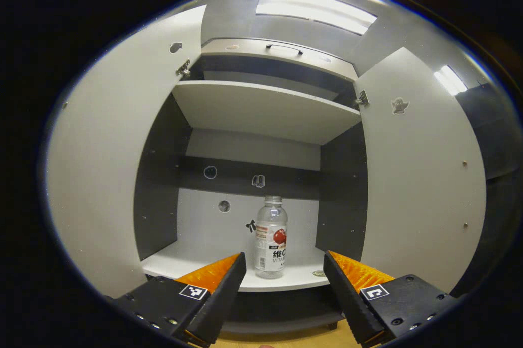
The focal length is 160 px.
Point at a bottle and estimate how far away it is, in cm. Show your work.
Pixel: (272, 214)
Endpoints: (255, 236), (286, 237)
Size in the image = √((286 - 255)² + (237 - 236)²) = 31 px
True size ≈ 5.7 cm
Depth = focal length × true size / size in the image = 160 × 5.7 / 31 = 29.4 cm
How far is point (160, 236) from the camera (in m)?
0.280
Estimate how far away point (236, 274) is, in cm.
11.4
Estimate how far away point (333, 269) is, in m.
0.113
